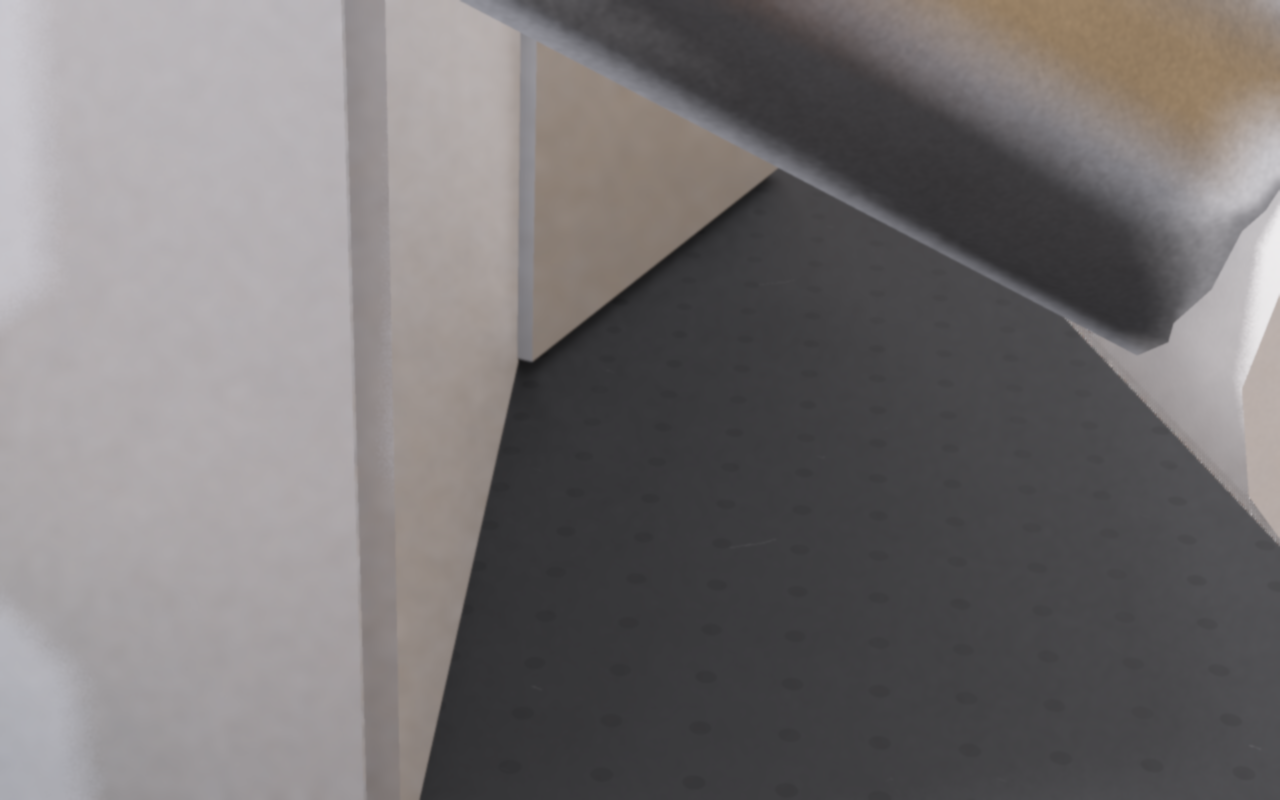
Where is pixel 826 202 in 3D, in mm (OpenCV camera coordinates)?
(76, -80, 900)

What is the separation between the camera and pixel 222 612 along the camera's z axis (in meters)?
0.49

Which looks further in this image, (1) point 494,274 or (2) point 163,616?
(1) point 494,274

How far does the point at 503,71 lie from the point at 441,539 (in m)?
0.16

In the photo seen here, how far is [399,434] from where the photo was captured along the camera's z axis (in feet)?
1.56

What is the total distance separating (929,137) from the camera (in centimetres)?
28.5

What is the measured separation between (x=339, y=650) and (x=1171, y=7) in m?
0.27

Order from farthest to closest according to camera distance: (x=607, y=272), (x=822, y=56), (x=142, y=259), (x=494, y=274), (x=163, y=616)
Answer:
(x=607, y=272)
(x=494, y=274)
(x=163, y=616)
(x=142, y=259)
(x=822, y=56)

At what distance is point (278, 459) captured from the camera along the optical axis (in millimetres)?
468

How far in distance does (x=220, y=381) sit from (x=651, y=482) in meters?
0.25

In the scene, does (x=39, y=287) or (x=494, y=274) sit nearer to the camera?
(x=39, y=287)

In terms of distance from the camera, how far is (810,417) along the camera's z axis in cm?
73.5

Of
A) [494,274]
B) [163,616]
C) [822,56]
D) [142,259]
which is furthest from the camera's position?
[494,274]

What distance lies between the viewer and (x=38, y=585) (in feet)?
1.59

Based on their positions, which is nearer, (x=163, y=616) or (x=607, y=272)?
(x=163, y=616)

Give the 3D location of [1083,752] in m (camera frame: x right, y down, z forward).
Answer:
(0.115, 0.091, 0.575)

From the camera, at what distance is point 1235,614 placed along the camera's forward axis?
2.089 ft

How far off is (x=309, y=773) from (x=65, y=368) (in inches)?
4.37

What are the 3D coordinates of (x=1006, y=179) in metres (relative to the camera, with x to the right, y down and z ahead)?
(0.048, -0.029, 0.290)

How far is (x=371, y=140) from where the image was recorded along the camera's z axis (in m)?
0.44

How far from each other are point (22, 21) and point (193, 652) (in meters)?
0.15

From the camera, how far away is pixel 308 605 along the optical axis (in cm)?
48.5

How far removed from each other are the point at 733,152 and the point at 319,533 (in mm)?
432
